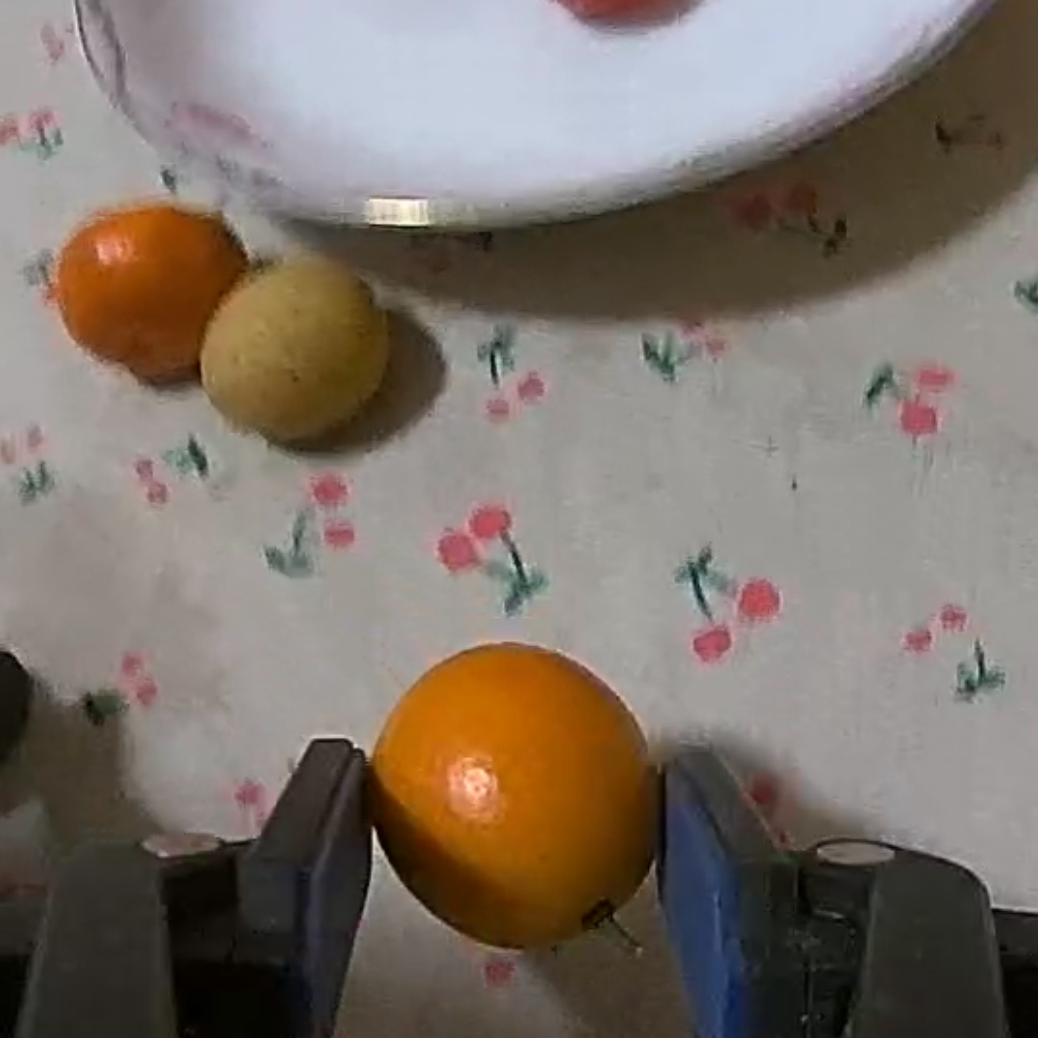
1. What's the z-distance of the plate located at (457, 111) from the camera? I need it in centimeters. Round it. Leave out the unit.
26
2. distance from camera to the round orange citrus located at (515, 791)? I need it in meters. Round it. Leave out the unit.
0.14
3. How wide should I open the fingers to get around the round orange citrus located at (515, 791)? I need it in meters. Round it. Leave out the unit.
0.03
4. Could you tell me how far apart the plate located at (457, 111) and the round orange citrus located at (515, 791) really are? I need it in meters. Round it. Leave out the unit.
0.16
